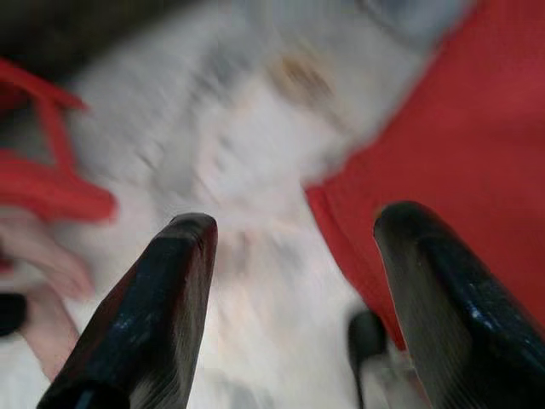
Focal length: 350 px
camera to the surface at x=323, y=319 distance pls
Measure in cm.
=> 62.8 centimetres
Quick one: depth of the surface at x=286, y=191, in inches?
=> 27.0 inches
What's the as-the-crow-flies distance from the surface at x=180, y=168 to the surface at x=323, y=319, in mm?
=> 430 millimetres
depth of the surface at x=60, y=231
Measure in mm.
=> 791 millimetres
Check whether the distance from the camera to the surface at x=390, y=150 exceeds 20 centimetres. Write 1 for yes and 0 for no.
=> 1
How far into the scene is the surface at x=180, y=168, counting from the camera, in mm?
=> 748 millimetres
